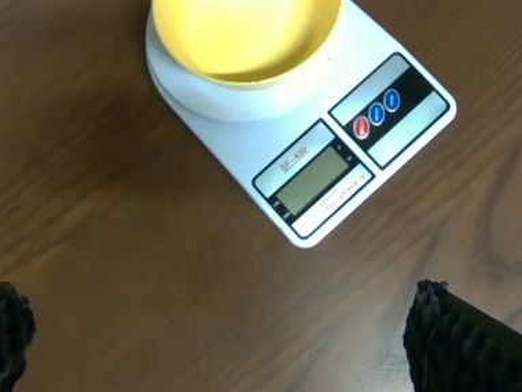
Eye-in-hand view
* **lateral gap from the jaws to the scale at <330, 145>:** 76 mm to the right
* **fingertip approach distance the scale at <330, 145>:** 214 mm
